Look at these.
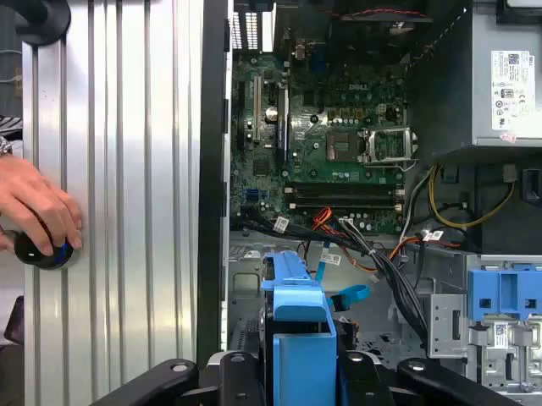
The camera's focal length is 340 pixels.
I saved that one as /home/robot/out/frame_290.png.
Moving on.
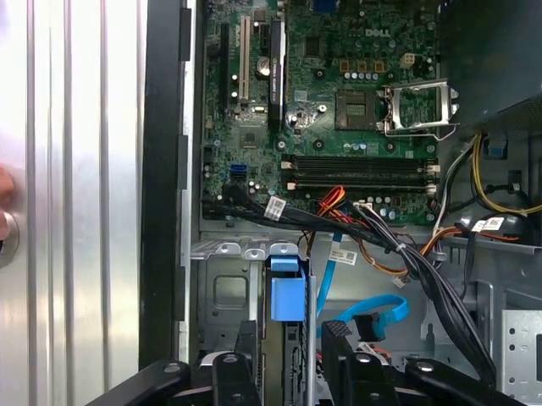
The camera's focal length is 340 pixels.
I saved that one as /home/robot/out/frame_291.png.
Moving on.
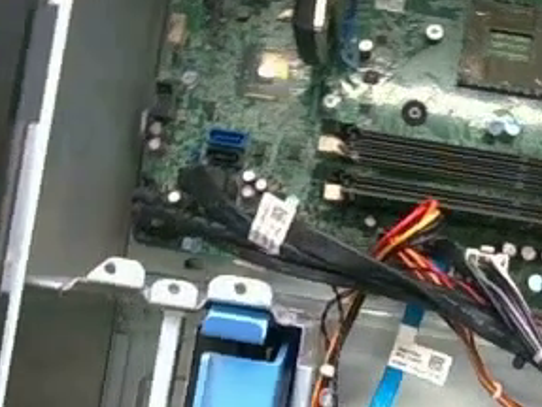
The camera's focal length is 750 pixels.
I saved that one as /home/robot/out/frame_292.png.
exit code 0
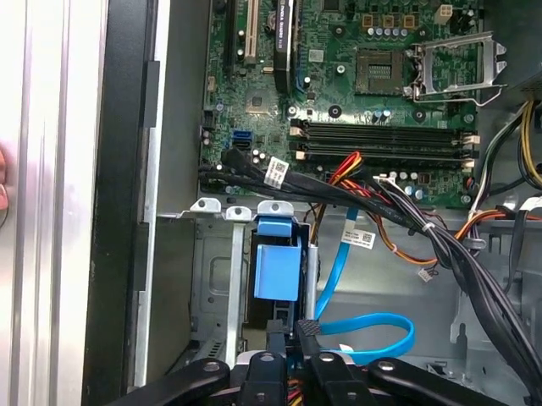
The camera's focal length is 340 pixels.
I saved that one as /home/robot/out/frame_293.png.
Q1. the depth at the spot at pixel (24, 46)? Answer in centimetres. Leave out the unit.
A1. 34.2

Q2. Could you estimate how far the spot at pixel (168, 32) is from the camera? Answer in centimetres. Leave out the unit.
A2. 16.0

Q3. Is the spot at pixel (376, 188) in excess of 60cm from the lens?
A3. no

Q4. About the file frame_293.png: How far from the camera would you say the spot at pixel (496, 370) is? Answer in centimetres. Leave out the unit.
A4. 25.8

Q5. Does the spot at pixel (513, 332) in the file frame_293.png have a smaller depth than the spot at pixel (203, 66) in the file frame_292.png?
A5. yes

